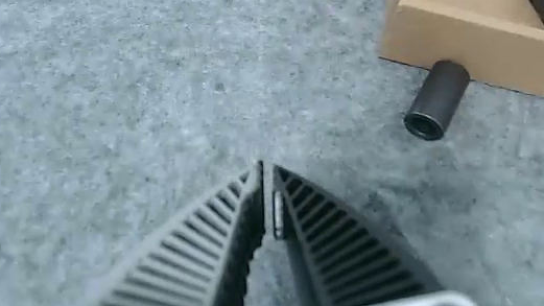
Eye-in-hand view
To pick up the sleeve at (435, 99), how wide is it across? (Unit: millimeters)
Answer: 17 mm.
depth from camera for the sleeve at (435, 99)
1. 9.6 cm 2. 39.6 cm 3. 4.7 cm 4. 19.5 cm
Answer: 4
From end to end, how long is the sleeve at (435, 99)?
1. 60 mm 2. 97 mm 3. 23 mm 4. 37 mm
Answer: 4
